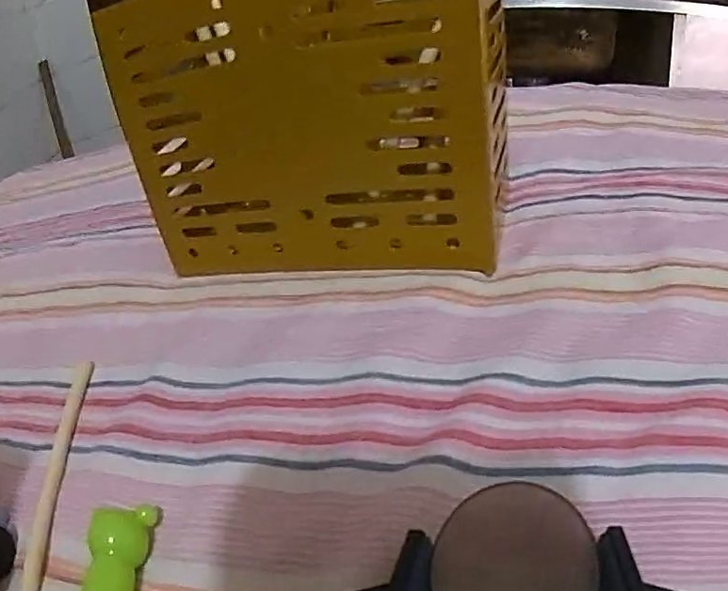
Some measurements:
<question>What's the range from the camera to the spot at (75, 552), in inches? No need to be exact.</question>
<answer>Roughly 6 in.</answer>
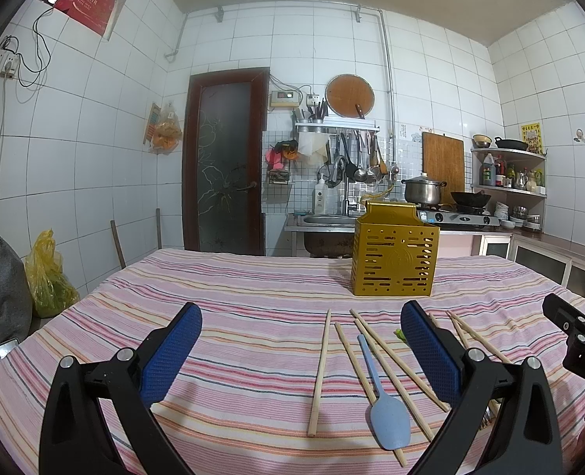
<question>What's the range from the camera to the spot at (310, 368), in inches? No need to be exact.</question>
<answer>Roughly 9 in.</answer>
